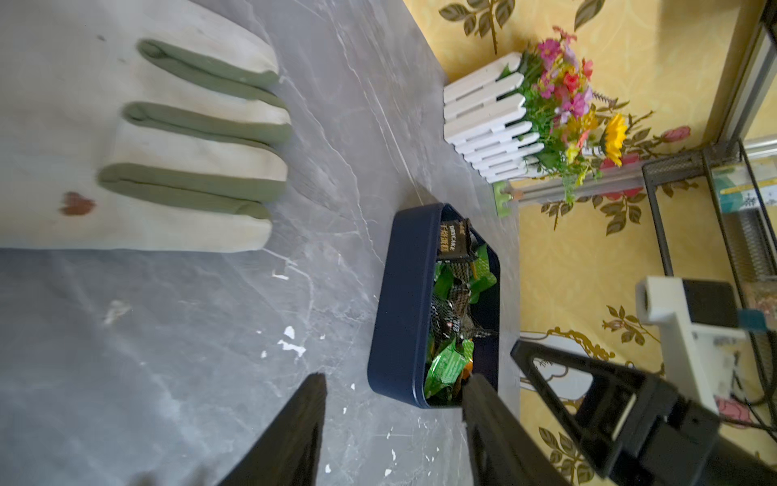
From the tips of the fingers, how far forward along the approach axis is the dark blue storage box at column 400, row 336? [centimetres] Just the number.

12.0

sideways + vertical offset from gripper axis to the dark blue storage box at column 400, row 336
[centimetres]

right by 1.0, down by 10.1

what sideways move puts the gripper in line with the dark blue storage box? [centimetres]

right by 1.0

